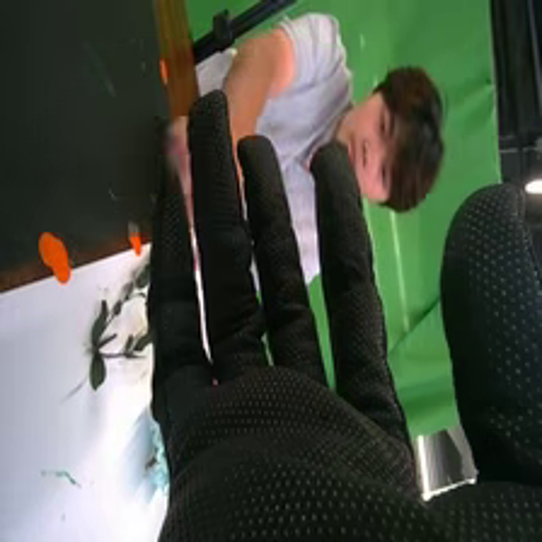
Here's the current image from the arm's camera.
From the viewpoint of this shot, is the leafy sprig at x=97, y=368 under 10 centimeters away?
no

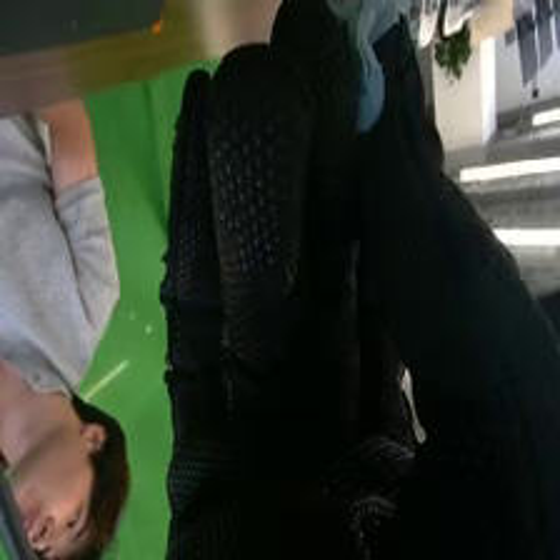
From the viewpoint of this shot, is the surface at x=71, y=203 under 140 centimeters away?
yes

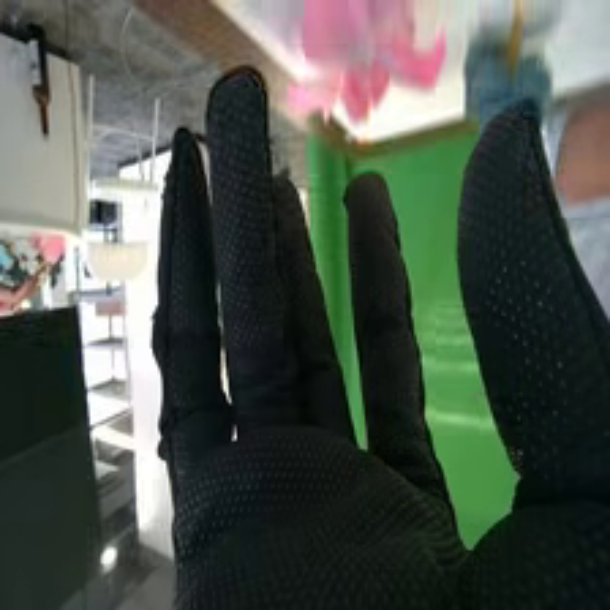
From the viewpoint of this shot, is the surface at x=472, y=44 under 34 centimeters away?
yes

